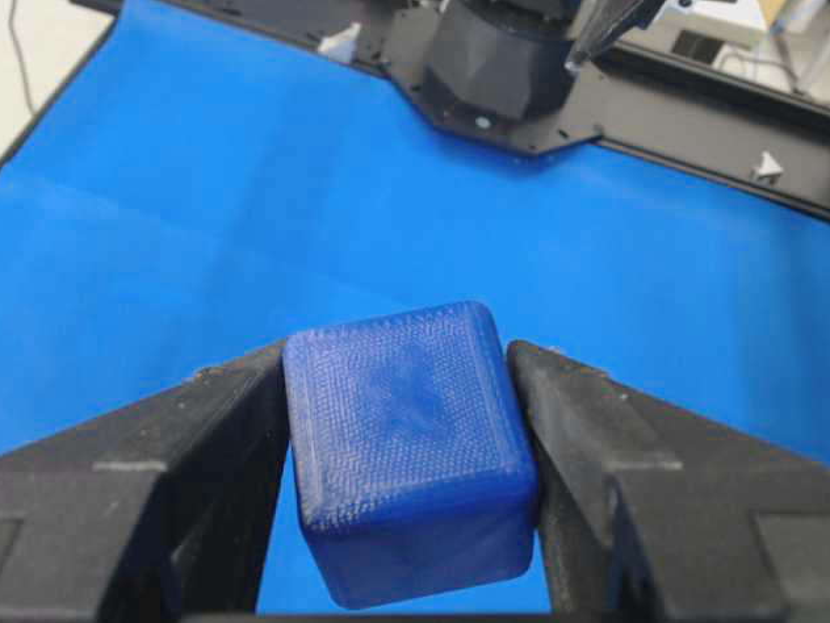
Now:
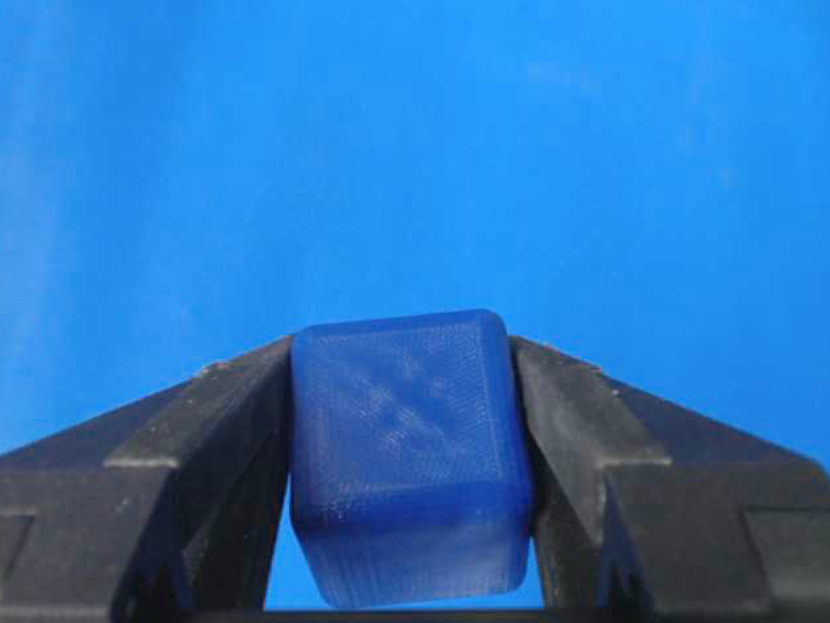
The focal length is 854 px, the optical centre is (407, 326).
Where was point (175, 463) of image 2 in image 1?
on the gripper
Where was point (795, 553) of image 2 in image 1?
on the gripper
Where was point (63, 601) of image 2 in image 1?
on the gripper
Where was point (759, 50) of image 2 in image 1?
hidden
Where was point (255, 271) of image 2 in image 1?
hidden
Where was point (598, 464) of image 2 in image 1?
on the gripper
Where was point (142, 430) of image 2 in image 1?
on the gripper
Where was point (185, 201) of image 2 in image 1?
hidden
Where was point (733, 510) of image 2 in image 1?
on the gripper
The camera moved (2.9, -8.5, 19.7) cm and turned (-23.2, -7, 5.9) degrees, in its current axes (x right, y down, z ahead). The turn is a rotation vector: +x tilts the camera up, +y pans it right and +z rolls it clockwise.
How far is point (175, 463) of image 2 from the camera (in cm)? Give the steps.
Match in image 1: it moves with the camera, so can't triangulate
Depth by eye ≈ 9.1 cm
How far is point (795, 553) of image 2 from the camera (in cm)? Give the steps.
Match in image 1: it moves with the camera, so can't triangulate
Depth by eye ≈ 7.9 cm
